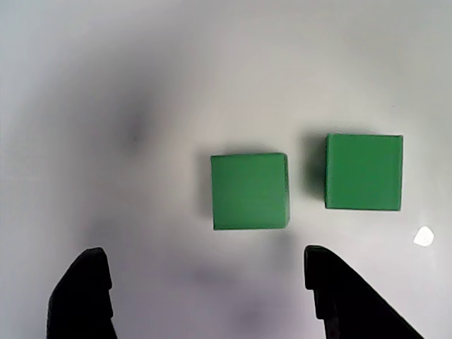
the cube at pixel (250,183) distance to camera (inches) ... 4.1
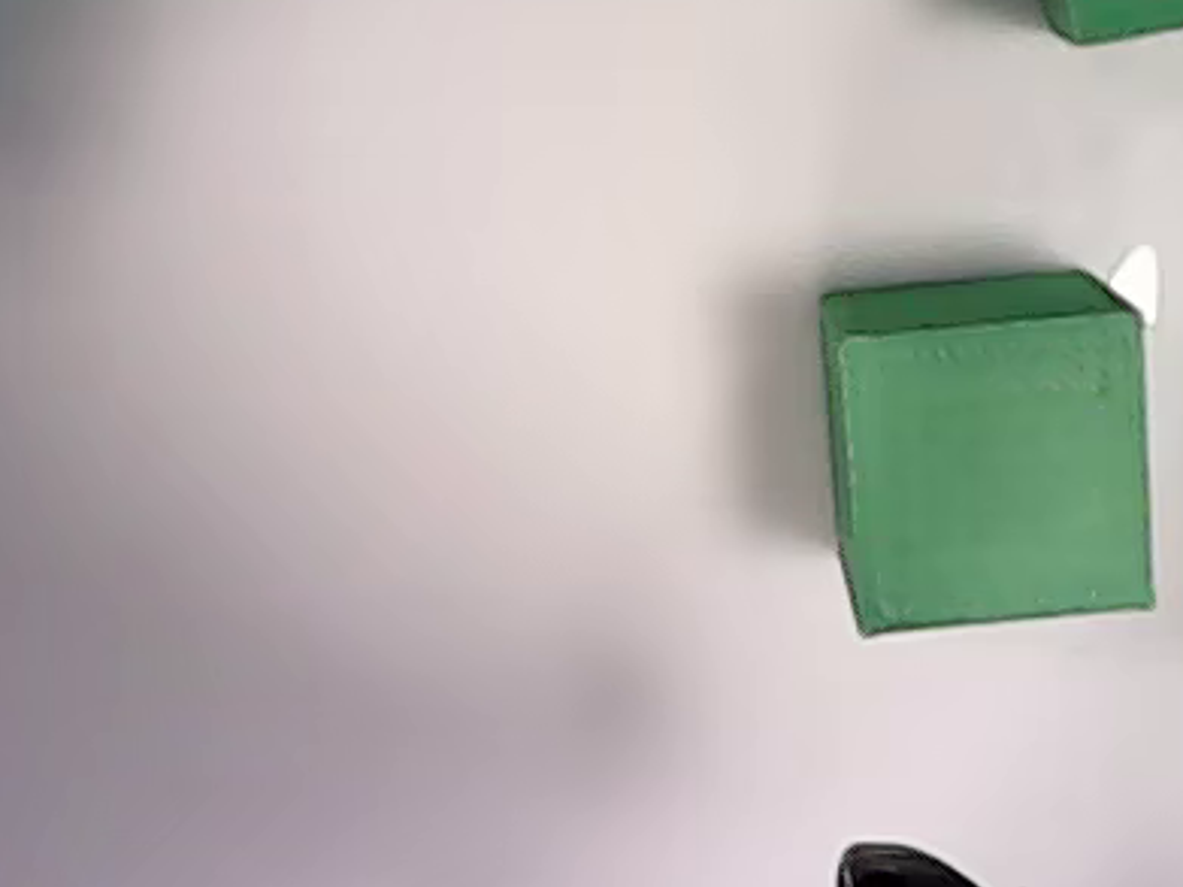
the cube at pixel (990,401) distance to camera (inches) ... 4.6
